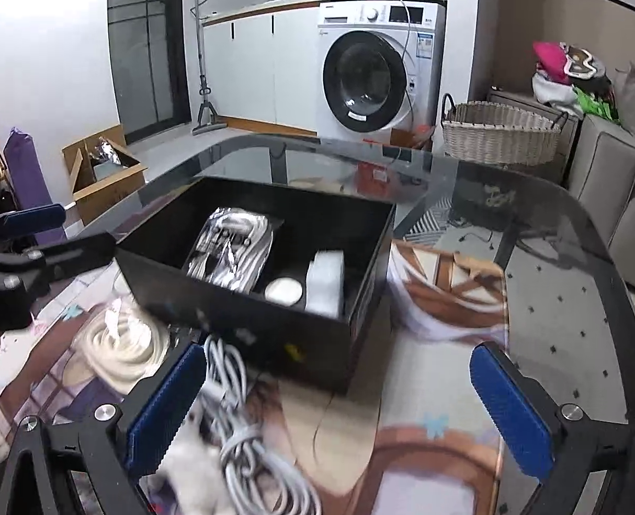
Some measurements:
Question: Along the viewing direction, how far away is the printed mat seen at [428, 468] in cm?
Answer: approximately 14.6 cm

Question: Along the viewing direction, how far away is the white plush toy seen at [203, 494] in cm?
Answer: approximately 11.9 cm

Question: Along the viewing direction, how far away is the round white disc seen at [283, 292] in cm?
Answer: approximately 25.8 cm

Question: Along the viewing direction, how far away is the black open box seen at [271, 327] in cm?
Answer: approximately 16.9 cm

